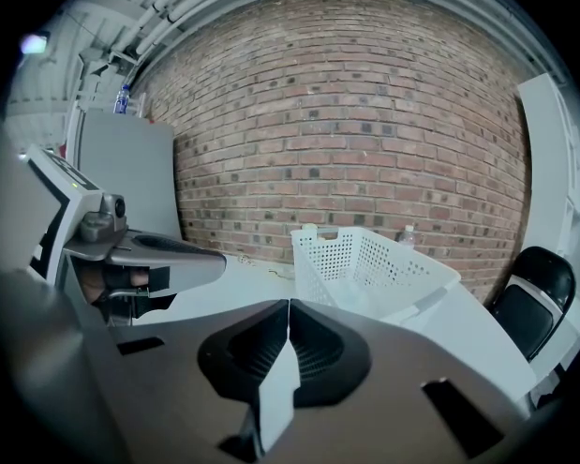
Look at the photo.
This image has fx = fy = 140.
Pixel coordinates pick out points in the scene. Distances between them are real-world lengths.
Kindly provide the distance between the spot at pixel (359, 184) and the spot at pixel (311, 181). roughly 183 millimetres
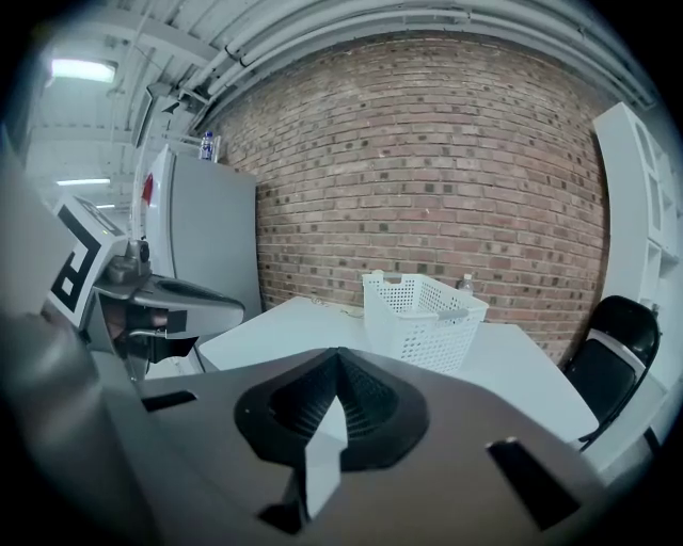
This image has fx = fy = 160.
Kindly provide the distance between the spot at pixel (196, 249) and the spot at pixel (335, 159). roughly 803 millimetres
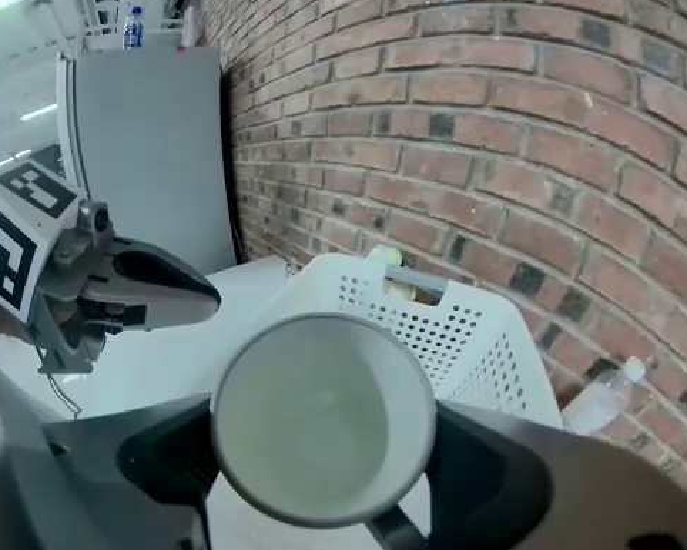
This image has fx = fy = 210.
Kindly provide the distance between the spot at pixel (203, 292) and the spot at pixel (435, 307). roughly 260 millimetres
